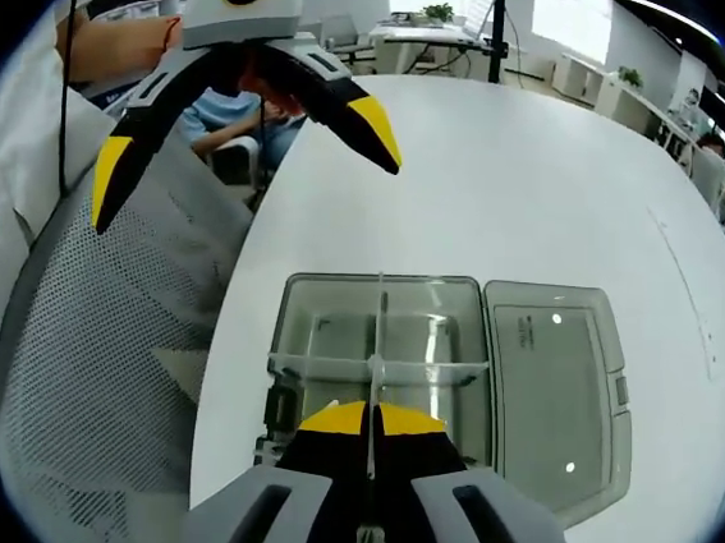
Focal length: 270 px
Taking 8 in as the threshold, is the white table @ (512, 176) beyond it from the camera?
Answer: yes
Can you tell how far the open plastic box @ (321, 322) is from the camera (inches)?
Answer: 7.6 in
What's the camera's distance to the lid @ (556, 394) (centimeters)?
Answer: 12.3 cm
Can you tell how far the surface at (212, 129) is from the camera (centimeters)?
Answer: 78.7 cm
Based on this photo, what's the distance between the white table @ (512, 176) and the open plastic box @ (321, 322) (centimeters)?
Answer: 27.1 cm
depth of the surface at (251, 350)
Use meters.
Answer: 0.187 m
